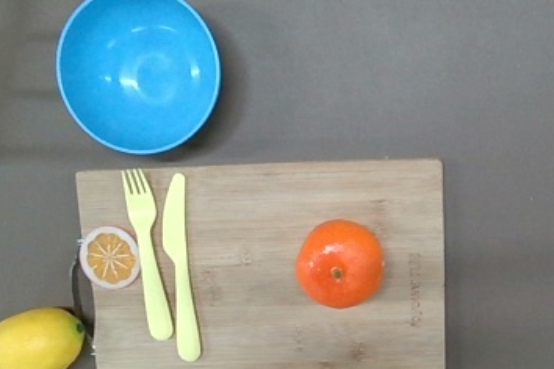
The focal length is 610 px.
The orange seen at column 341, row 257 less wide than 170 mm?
Yes.
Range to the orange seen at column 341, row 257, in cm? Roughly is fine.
~49 cm.
